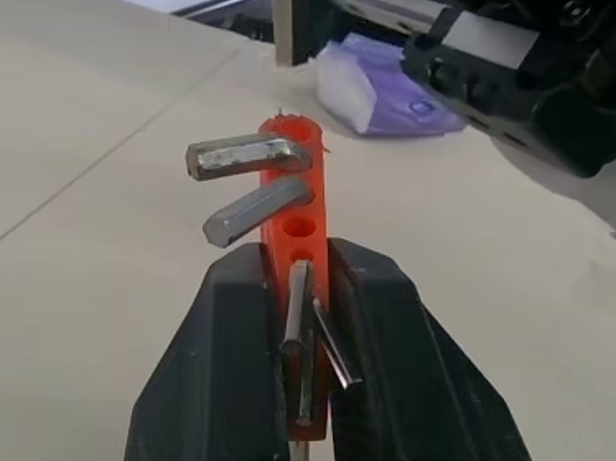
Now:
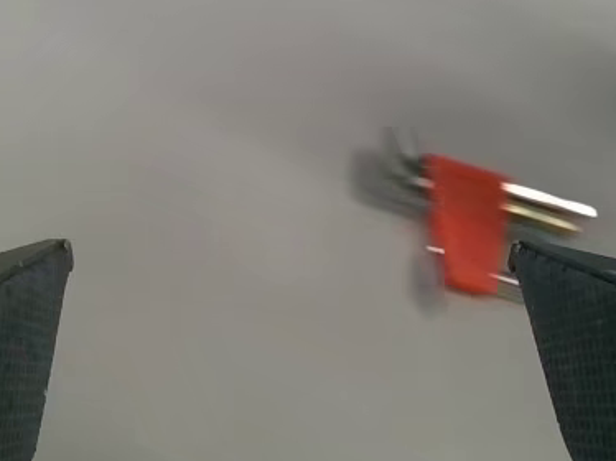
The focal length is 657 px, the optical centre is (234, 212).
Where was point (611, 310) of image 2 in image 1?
on the gripper
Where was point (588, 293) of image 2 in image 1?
on the gripper
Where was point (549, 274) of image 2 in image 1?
on the gripper
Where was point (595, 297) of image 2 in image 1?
on the gripper
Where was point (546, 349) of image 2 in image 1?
on the gripper
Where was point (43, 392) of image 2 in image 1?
on the gripper
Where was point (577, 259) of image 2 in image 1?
on the gripper
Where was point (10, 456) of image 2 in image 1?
on the gripper
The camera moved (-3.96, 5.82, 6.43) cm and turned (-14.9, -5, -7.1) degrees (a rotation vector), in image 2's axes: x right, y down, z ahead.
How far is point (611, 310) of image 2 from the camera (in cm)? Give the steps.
In image 1: it moves with the camera, so can't triangulate
Depth ~ 7.7 cm
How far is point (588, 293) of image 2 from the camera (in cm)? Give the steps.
In image 1: it moves with the camera, so can't triangulate
Depth ~ 8.2 cm
